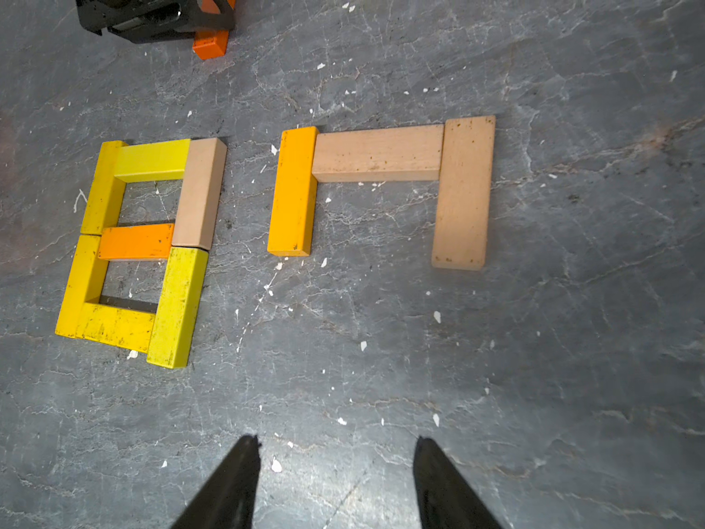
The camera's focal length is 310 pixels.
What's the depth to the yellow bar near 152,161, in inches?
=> I'd say 11.3 in.
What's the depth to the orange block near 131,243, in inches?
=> I'd say 10.9 in.
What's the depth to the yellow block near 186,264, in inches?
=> I'd say 9.9 in.
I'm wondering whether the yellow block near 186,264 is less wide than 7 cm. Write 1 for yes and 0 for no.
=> 1
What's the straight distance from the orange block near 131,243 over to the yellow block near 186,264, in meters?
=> My estimate is 0.069 m.
